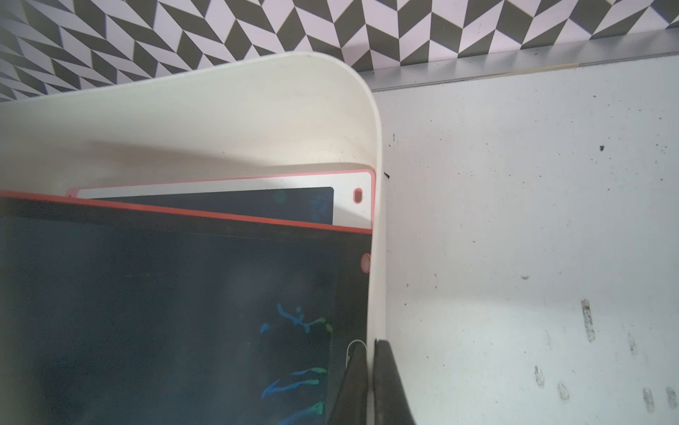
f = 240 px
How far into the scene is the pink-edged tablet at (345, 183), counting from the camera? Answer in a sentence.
Relative to the camera, the pink-edged tablet at (345, 183) sits at a depth of 6.5 inches.

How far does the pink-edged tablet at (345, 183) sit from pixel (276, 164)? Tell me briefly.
Straight-line distance, pixel (276, 164) to the pink-edged tablet at (345, 183): 2.2 inches.

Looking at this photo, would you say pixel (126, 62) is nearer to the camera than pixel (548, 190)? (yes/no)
No

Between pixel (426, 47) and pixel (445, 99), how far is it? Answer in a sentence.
In the real scene, pixel (445, 99) and pixel (426, 47) are separated by 1.7 inches, point to point.

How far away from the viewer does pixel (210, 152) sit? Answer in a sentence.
The image puts pixel (210, 152) at a depth of 7.0 inches.

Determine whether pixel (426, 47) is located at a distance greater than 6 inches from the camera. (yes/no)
Yes

